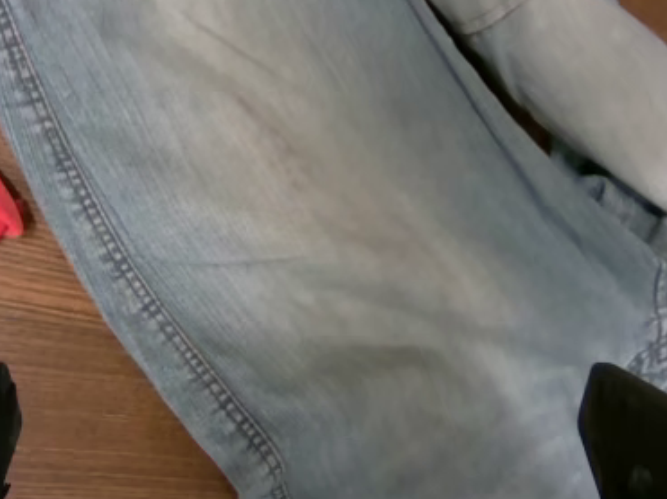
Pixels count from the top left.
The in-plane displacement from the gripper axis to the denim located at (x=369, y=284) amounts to 32 mm right and 99 mm down.
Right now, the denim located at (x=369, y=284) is 198 mm from the gripper tips.
